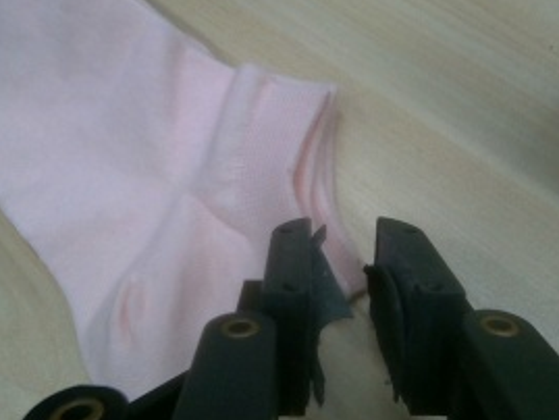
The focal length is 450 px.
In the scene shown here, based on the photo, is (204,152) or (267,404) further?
(204,152)

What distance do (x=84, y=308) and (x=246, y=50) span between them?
0.099m

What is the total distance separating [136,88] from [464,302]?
130 millimetres

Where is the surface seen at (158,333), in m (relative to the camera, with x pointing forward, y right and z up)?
(0.100, -0.026, -0.027)

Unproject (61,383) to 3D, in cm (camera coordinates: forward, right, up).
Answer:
(12.5, -6.0, -4.8)

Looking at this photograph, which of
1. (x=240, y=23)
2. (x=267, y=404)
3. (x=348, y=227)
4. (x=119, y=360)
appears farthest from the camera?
(x=240, y=23)

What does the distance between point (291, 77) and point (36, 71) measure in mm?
94

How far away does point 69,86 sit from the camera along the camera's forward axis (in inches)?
6.53

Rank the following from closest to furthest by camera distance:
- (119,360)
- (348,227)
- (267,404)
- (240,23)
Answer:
1. (267,404)
2. (119,360)
3. (348,227)
4. (240,23)

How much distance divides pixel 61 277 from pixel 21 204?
0.103ft

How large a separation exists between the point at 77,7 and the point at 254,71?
7.5 cm

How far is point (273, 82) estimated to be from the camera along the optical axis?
0.149 metres

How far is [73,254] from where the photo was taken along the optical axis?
13.9cm

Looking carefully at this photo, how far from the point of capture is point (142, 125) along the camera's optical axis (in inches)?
5.95

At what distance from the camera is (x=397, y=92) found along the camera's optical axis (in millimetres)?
141

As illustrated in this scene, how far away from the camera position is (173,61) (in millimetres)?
159

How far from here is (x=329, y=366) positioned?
0.112 m

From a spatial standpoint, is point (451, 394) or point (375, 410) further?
point (375, 410)

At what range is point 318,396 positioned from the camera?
0.108 metres

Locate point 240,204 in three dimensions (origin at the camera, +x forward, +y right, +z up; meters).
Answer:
(0.116, -0.010, 0.001)

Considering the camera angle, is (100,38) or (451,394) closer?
(451,394)

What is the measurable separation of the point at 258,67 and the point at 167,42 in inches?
1.38

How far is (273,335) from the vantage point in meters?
0.064
